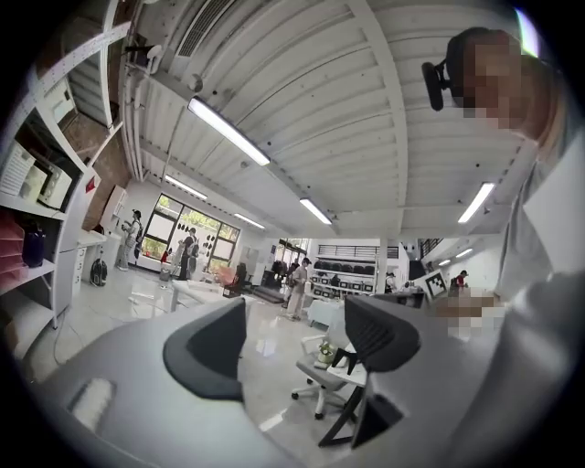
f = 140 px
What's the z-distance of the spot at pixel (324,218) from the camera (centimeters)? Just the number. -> 313.4
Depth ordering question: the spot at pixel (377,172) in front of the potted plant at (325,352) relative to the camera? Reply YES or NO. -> NO
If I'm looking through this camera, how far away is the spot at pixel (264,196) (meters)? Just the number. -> 3.463
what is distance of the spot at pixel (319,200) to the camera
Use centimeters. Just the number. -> 319.1
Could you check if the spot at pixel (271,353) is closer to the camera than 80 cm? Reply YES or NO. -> NO
